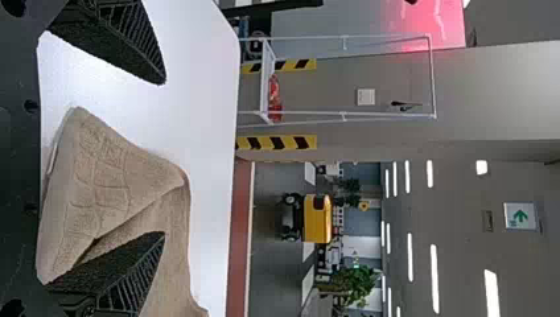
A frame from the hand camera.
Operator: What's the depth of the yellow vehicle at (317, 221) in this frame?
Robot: 4.483 m
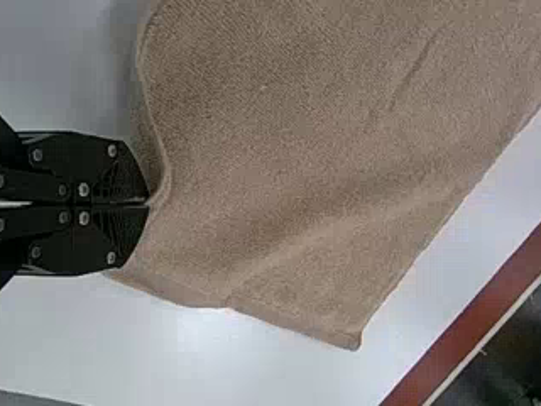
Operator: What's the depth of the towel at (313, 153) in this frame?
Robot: 0.269 m
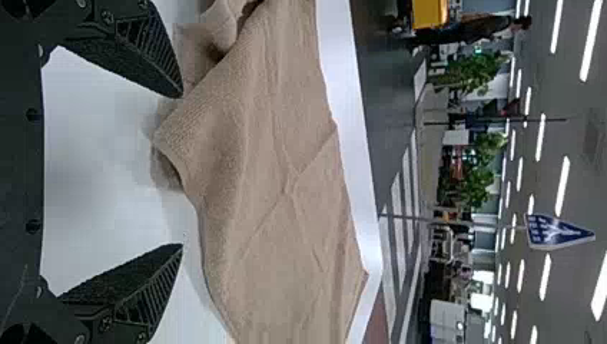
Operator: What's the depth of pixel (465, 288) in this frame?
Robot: 7.948 m
